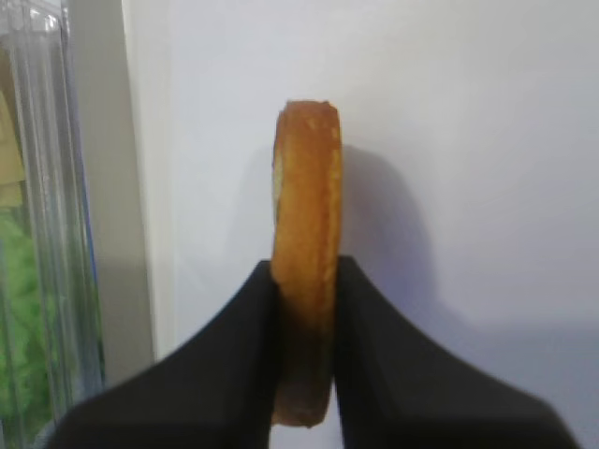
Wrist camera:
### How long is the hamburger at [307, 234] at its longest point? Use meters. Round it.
0.08 m

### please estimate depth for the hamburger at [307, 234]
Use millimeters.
102 mm

